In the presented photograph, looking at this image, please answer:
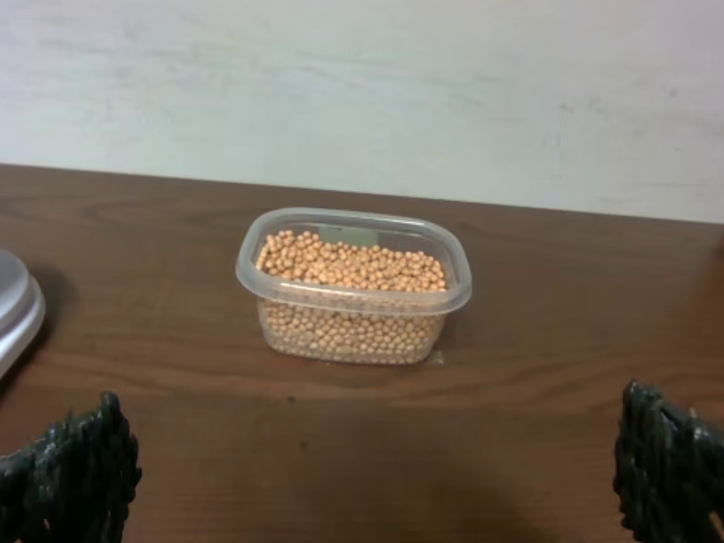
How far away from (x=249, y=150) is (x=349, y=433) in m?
0.393

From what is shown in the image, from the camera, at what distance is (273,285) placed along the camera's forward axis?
0.985 ft

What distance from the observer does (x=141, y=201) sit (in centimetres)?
53.7

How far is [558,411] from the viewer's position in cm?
33.2

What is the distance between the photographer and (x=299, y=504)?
10.12 inches

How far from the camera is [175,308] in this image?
386mm

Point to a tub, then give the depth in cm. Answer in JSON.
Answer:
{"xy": [249, 279], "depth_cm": 30.8}

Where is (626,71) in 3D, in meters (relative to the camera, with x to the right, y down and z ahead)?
(0.304, -0.230, 0.556)

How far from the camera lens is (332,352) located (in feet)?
1.119

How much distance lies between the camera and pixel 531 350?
1.266 feet

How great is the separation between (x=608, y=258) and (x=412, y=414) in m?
0.339

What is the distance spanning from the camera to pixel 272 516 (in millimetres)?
250

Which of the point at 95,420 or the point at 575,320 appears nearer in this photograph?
the point at 95,420

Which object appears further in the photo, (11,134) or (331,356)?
(11,134)

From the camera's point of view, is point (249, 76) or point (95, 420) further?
point (249, 76)

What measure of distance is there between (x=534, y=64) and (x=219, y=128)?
366 millimetres

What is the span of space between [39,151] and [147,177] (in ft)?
0.395

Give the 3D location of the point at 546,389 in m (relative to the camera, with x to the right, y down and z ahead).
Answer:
(0.132, 0.085, 0.349)
